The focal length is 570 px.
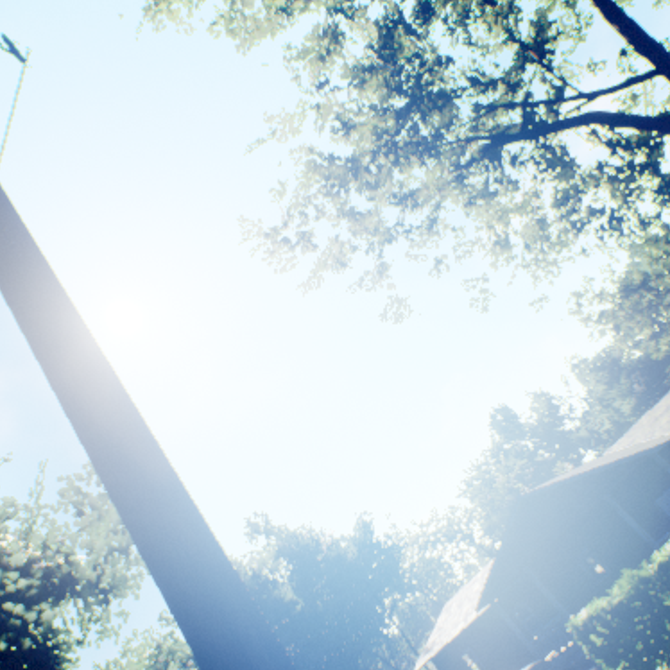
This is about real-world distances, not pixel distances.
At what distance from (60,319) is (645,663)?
15.2 meters

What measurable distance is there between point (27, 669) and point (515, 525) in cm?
1958

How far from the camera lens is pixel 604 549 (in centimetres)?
2607

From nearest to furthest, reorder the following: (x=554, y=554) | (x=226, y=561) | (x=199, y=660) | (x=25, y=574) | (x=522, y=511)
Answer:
(x=199, y=660) → (x=226, y=561) → (x=25, y=574) → (x=522, y=511) → (x=554, y=554)

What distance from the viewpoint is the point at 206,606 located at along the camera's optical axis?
1.48 metres

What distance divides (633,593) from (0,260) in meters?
14.8

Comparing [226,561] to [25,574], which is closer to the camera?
[226,561]

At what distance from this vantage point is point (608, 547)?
25973 mm

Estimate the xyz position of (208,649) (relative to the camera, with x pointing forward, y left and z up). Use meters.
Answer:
(1.42, 0.33, -0.84)

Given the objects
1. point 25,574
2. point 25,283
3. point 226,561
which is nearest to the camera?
point 226,561

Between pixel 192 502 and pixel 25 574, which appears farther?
pixel 25 574

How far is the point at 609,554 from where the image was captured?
2589 cm

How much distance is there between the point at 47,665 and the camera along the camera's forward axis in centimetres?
1983

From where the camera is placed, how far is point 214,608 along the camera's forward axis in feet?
4.83

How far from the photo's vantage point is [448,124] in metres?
20.1

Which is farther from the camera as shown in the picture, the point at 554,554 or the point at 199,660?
the point at 554,554

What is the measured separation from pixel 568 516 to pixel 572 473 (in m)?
1.85

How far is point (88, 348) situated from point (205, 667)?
1.17 meters

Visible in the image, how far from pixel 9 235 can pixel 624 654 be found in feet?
50.0

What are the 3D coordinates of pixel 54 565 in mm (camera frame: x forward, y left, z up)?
(19796, 9963, -8311)

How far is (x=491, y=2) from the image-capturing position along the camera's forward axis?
15.2 metres

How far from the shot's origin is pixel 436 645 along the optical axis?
31.8 metres

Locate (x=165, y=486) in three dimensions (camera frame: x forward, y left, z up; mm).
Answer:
(1720, 515, -474)
